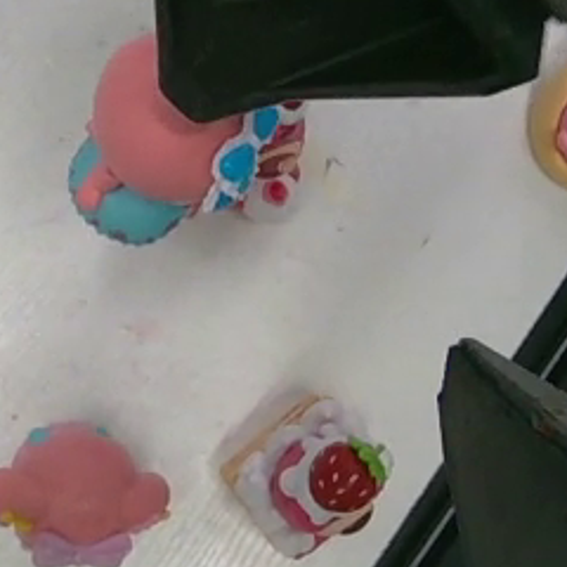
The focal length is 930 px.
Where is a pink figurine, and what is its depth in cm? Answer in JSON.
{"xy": [74, 497], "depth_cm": 28.1}
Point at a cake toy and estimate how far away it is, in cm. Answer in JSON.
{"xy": [305, 468], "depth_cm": 29.5}
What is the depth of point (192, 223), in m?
0.357
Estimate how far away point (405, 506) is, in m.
0.353
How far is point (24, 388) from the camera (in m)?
0.336
